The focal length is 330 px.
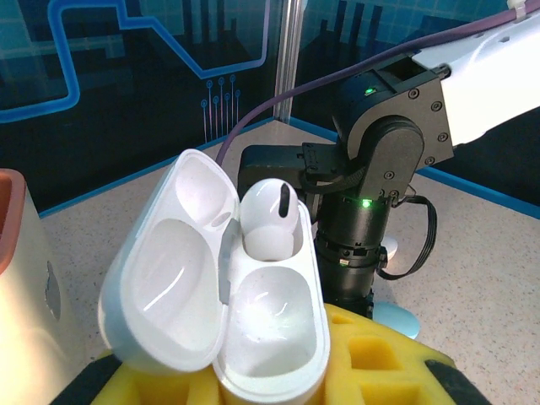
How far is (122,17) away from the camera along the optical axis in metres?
0.52

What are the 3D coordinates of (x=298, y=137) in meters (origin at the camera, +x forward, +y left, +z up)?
(0.834, -0.072, 0.164)

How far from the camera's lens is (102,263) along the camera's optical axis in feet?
1.46

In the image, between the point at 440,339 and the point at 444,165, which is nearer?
the point at 440,339

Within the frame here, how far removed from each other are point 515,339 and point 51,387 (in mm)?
493

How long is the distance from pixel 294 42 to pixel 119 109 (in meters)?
0.49

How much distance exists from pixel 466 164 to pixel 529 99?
592mm

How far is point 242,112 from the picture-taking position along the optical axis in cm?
85.1

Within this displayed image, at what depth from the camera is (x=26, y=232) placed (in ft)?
0.73

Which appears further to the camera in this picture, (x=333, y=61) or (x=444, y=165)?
(x=333, y=61)

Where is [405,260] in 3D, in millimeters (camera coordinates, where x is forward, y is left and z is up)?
(498, -206, -89)

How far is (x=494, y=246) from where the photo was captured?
0.54m

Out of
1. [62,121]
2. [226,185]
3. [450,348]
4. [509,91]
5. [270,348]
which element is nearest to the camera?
[270,348]

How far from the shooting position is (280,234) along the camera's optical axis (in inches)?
3.11

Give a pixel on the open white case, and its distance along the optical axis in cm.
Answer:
(270, 324), 6.7 cm

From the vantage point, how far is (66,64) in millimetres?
486

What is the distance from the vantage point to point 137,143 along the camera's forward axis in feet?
2.10

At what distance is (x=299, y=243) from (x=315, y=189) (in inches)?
6.20
